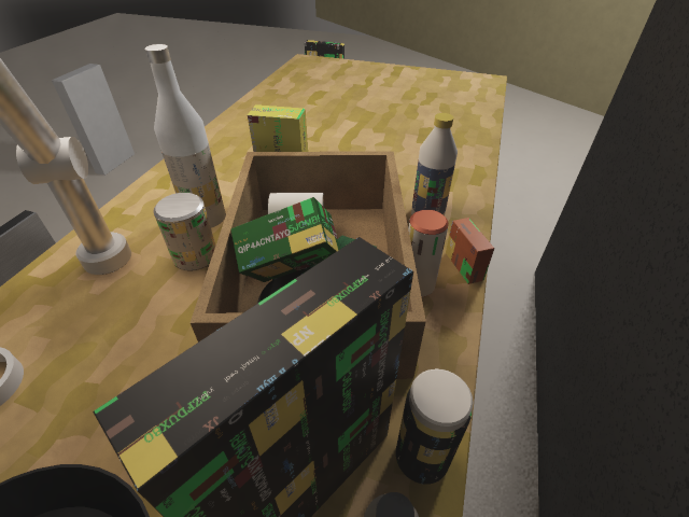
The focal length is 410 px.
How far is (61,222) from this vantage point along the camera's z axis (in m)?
2.085

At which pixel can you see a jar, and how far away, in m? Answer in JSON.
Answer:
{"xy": [433, 424], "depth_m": 0.351}

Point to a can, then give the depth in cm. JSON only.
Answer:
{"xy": [185, 231], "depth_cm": 62.1}

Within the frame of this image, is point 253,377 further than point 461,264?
No

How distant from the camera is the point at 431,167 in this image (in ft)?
2.277

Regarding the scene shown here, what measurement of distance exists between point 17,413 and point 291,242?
1.287 feet

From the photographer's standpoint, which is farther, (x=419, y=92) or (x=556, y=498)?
(x=419, y=92)

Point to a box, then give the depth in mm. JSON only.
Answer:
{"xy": [271, 396], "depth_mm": 236}

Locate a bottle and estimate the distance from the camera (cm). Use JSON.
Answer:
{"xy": [435, 167], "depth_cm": 69.1}

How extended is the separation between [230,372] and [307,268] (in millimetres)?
365

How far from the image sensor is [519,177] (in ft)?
7.834

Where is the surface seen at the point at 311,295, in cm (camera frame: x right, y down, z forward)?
(-2.2, 2.5, 27.6)

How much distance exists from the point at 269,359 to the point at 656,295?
836 mm

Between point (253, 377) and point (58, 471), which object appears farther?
point (58, 471)

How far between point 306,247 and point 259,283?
16.5 centimetres

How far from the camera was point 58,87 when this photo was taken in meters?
2.071

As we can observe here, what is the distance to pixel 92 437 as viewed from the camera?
1.572ft

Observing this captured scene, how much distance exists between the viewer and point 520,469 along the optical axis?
121.8cm

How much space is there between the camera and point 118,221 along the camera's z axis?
2.552 ft

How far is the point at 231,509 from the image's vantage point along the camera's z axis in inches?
10.77

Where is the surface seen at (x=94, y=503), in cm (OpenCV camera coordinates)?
(-25.7, 25.1, 42.0)
